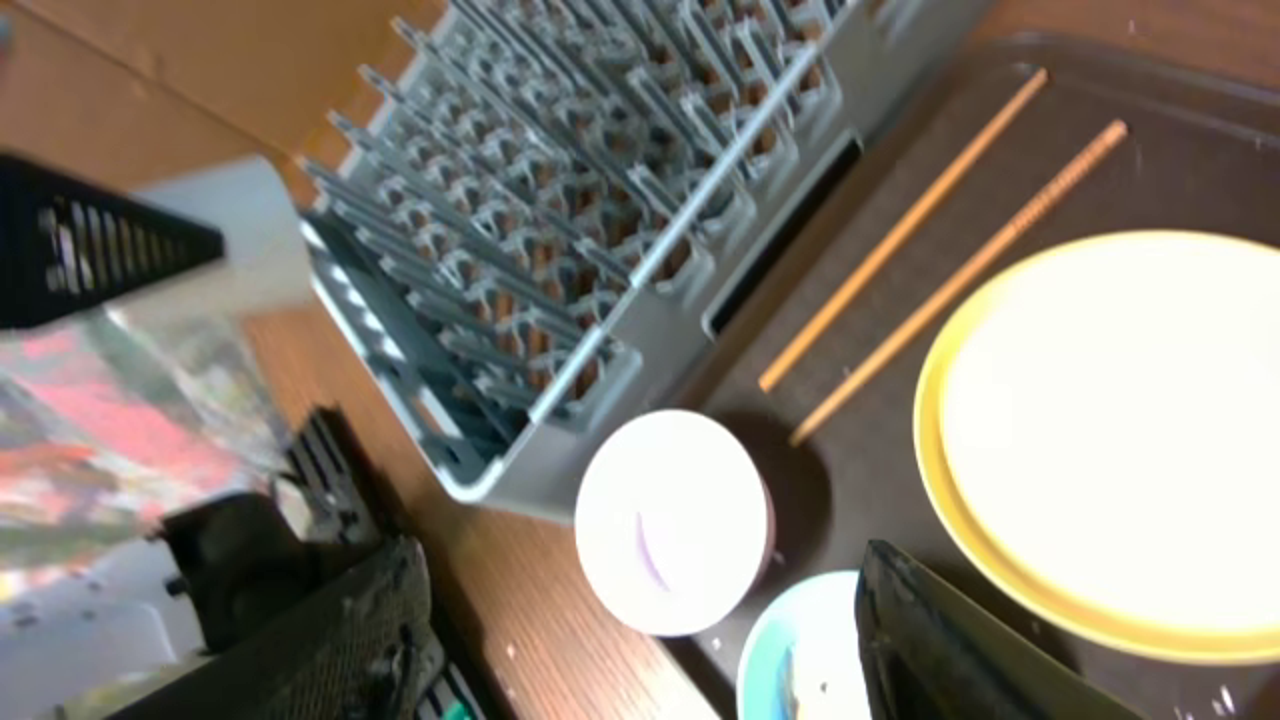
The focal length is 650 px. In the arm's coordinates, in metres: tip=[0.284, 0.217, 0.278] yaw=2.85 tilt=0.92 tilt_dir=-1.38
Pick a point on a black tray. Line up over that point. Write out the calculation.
Black tray: pixel (1189, 177)
Spot straight below the gripper: (934, 596)
Gap right in the picture ~ 0.144 m
Gap up in the picture ~ 0.194 m
Picture right, in the arm's axes = (cos(yaw), sin(yaw)) = (cos(2.85), sin(2.85)) = (-0.958, 0.287)
Picture up, in the arm's axes = (-sin(yaw), cos(yaw)) = (-0.287, -0.958)
Move = gap right * picture right + gap up * picture up = 0.144 * (-0.958, 0.287) + 0.194 * (-0.287, -0.958) = (-0.194, -0.145) m
Goal = tip + move = (0.284, 0.217) + (-0.194, -0.145) = (0.090, 0.072) m
Length of the move = sqrt((-0.194)**2 + (-0.145)**2) = 0.242 m
Lined up before the move (within 0.02 m)? 0.242 >= 0.02, so no
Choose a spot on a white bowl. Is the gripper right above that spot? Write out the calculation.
White bowl: pixel (673, 523)
Spot straight below the gripper: (934, 596)
Gap right in the picture ~ -0.143 m
Gap up in the picture ~ 0.043 m
Picture right, in the arm's axes = (cos(yaw), sin(yaw)) = (cos(2.85), sin(2.85)) = (-0.958, 0.287)
Picture up, in the arm's axes = (-sin(yaw), cos(yaw)) = (-0.287, -0.958)
Move = gap right * picture right + gap up * picture up = -0.143 * (-0.958, 0.287) + 0.043 * (-0.287, -0.958) = (0.125, -0.082) m
Goal = tip + move = (0.284, 0.217) + (0.125, -0.082) = (0.409, 0.135) m
Length of the move = sqrt(0.125**2 + (-0.082)**2) = 0.149 m
Lined up (within 0.02 m)? 0.149 >= 0.02, so no
